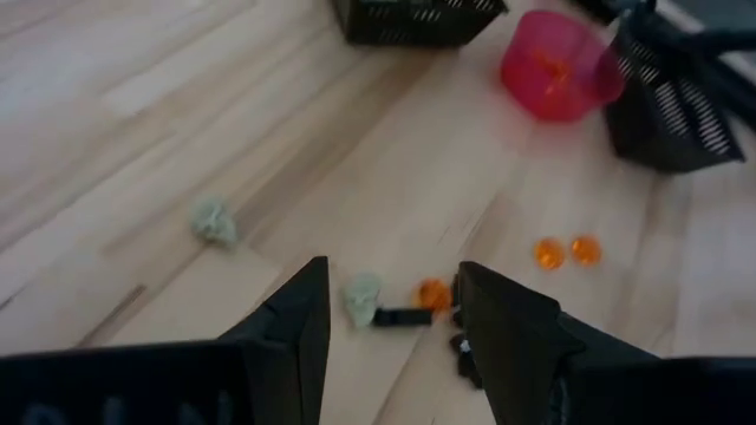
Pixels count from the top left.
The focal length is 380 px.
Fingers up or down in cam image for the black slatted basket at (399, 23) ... Up.
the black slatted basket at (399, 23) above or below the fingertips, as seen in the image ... Above.
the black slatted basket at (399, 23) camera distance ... 12.7 inches.
